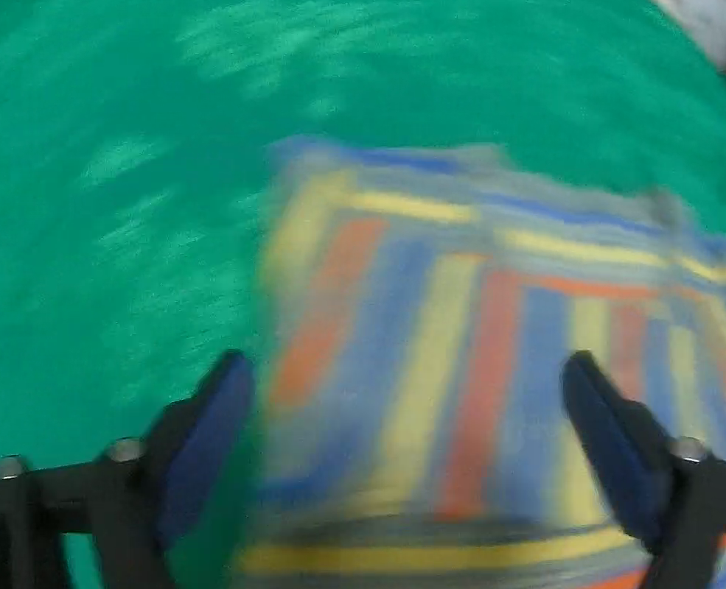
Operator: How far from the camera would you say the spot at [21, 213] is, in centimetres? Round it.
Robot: Roughly 18 cm.
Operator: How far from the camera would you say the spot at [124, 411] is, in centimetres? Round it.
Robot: Roughly 16 cm.
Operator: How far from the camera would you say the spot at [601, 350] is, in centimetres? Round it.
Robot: Roughly 22 cm.
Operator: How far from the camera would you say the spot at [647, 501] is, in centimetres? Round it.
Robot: Roughly 6 cm.
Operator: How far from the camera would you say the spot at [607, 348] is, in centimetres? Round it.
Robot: Roughly 22 cm.
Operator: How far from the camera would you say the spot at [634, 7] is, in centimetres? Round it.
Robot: Roughly 52 cm.
